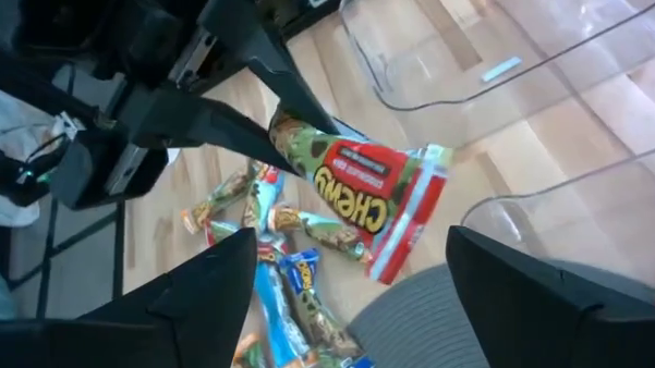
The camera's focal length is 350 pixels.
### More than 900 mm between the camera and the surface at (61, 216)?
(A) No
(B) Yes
(B)

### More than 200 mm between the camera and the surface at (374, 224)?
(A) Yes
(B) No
(B)

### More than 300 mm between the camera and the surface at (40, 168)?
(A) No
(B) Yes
(B)

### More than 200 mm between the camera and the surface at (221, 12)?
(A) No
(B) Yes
(A)

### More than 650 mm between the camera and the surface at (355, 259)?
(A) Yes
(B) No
(B)

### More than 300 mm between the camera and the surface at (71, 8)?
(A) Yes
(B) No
(B)

